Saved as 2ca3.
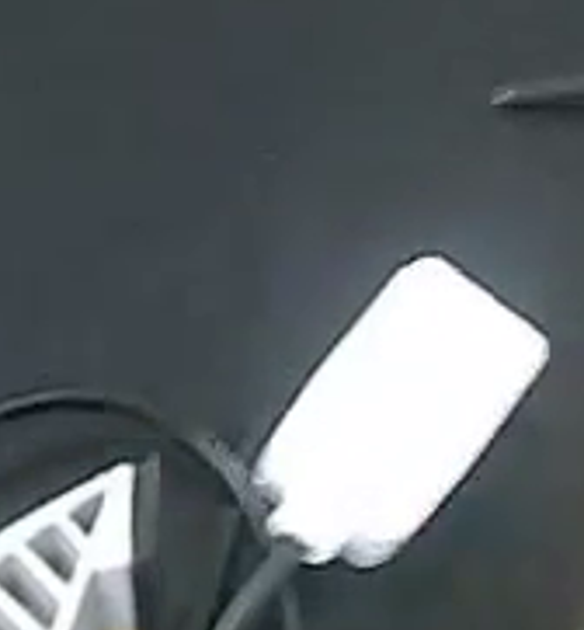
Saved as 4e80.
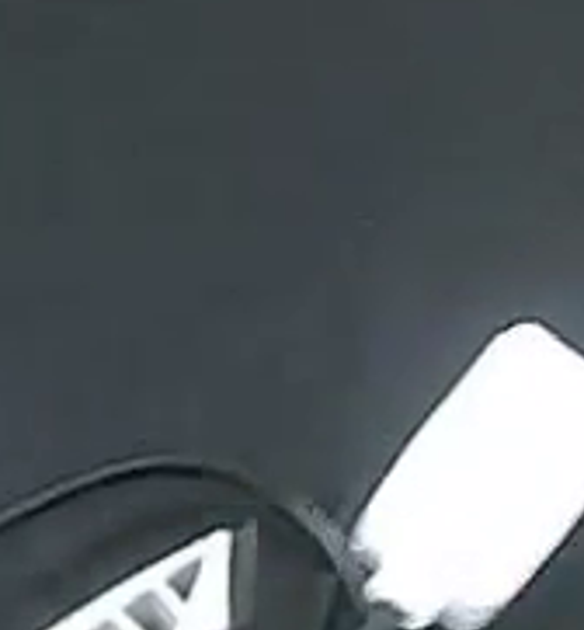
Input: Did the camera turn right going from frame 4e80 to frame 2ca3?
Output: yes
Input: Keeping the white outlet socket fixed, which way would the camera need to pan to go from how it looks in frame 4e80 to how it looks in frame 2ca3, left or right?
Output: right
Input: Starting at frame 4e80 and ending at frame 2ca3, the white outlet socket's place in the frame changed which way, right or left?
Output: left
